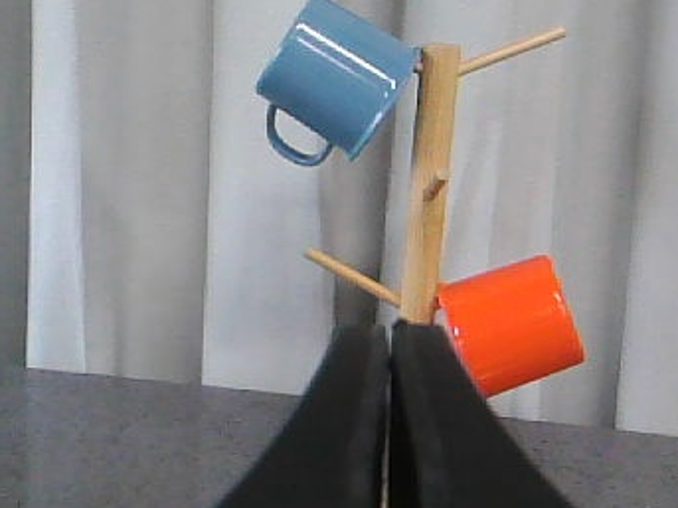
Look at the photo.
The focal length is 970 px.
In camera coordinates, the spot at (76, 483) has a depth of 63.4 cm.
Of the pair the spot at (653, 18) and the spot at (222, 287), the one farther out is the spot at (222, 287).
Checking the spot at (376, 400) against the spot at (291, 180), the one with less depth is the spot at (376, 400).
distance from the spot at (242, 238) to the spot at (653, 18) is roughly 33.3 cm
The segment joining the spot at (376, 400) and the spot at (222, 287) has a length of 65.9 cm.
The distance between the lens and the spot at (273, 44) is 67.9 cm.
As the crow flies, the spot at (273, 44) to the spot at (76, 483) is 31.4 cm.
